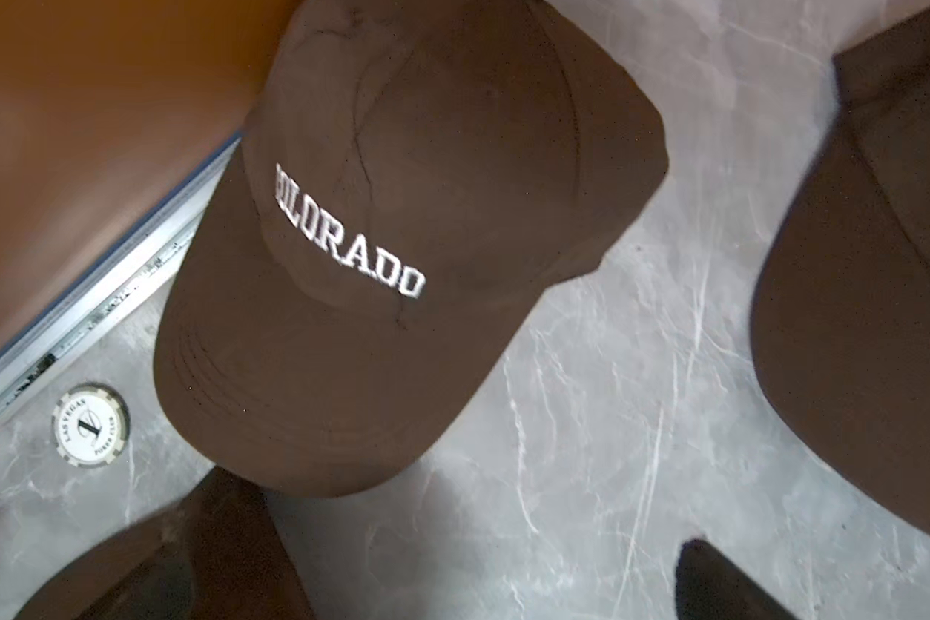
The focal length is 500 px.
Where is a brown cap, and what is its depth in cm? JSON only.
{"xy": [448, 164], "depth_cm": 16.6}
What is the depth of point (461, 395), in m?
0.239
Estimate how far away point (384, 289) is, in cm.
19.6
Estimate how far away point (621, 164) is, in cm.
17.5
